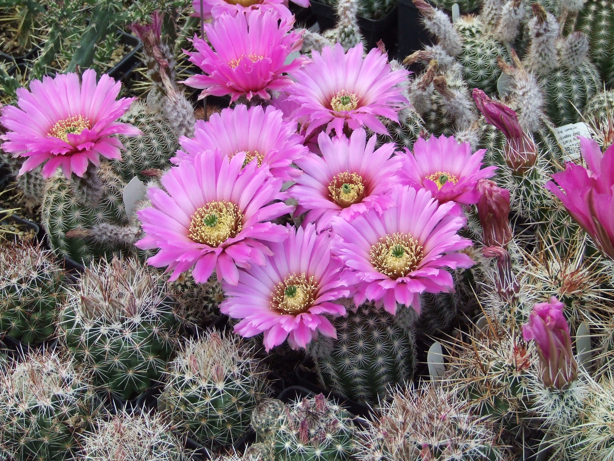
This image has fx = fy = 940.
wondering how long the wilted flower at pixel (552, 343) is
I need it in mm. 47 mm
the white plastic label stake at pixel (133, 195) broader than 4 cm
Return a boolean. false
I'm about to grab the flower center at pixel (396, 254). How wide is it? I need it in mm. 31 mm
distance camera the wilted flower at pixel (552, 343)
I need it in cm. 49.2 cm
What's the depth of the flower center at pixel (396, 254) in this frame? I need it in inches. 21.9 in
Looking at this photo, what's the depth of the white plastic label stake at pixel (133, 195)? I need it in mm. 674 mm
